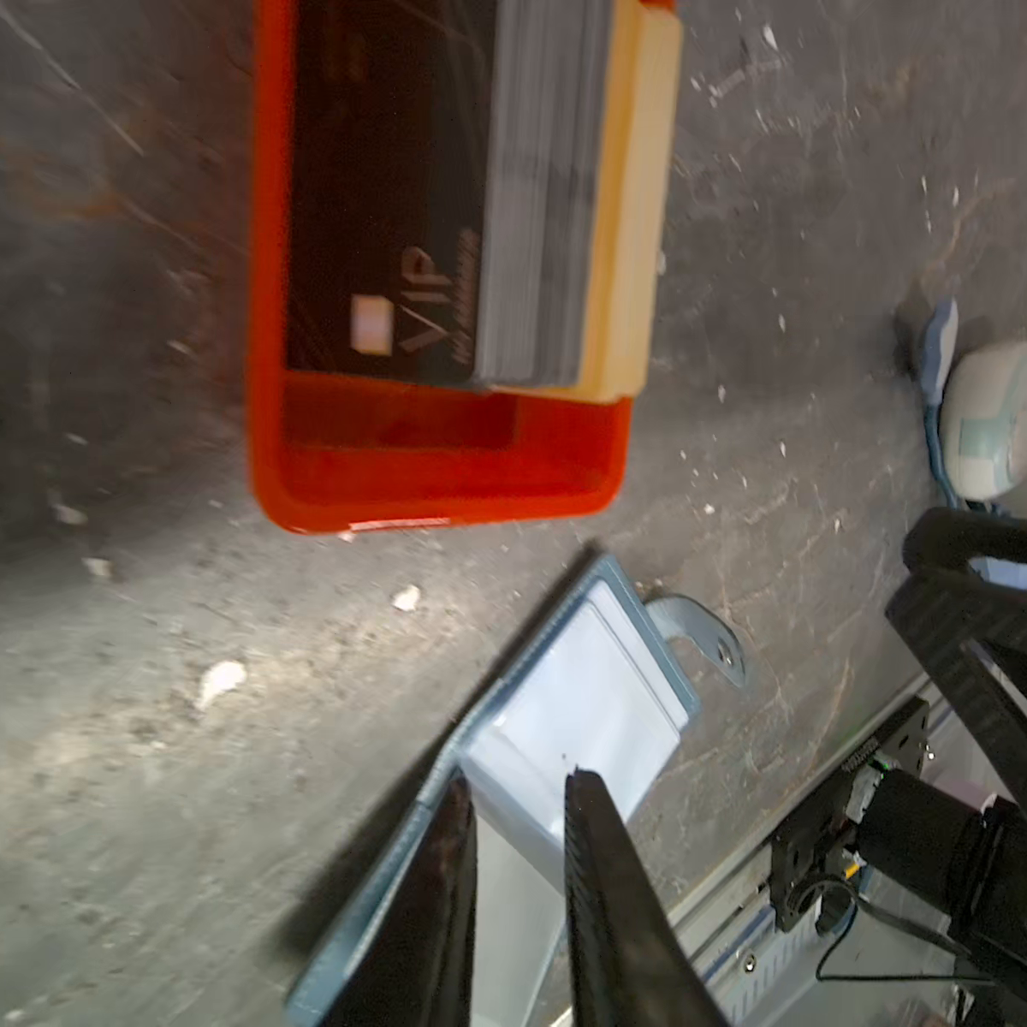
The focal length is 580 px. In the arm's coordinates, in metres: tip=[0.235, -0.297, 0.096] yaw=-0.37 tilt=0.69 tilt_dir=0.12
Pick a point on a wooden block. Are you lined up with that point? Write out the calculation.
Wooden block: at (632, 178)
Spot straight below the gripper: (340, 637)
Offset right in the picture ~ 0.059 m
Offset up in the picture ~ 0.112 m
Picture right, in the arm's axes = (cos(yaw), sin(yaw)) = (cos(-0.37), sin(-0.37)) = (0.932, -0.362)
Picture up, in the arm's axes = (-sin(yaw), cos(yaw)) = (0.362, 0.932)
Move = offset right * picture right + offset up * picture up = 0.059 * (0.932, -0.362) + 0.112 * (0.362, 0.932) = (0.096, 0.083) m
Goal = tip + move = (0.235, -0.297) + (0.096, 0.083) = (0.331, -0.214) m
Distance to move = sqrt(0.096**2 + 0.083**2) = 0.127 m
Lined up (within 0.02 m)? 0.127 >= 0.02, so no
